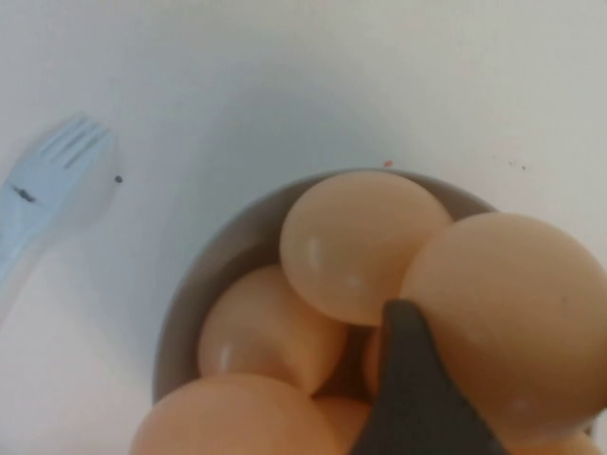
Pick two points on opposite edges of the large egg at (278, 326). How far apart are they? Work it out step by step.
Real size ≈ 4.0 cm
Edges: (208, 315), (345, 338)
Size in pixels = sqrt((345 - 208)^2 + (338 - 315)^2) = 139 px
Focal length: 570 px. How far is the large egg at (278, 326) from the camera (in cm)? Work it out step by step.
Depth = focal length * real size / size in pixels = 570 * 4.0 / 139 = 16.4 cm
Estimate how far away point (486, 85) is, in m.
0.222
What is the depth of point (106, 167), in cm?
23.2
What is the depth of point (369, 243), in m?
0.140
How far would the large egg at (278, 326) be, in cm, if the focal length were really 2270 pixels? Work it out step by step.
Depth = focal length * real size / size in pixels = 2270 * 4.0 / 139 = 65.3 cm
